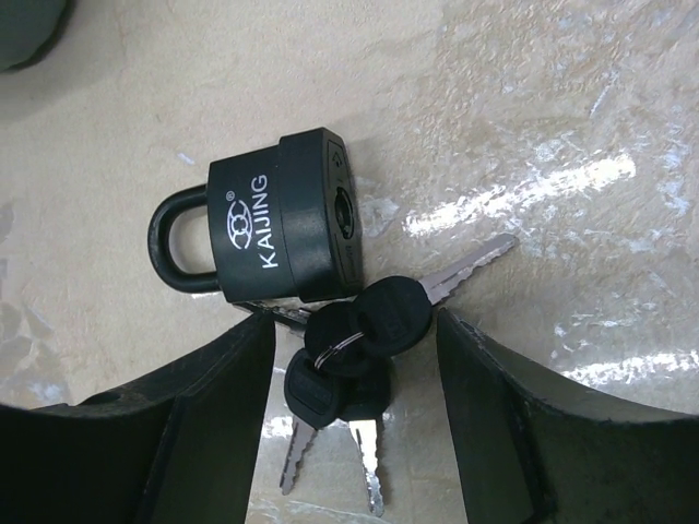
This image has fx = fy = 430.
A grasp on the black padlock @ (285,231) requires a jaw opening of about 5 cm.
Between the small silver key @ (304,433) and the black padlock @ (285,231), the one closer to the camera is the black padlock.
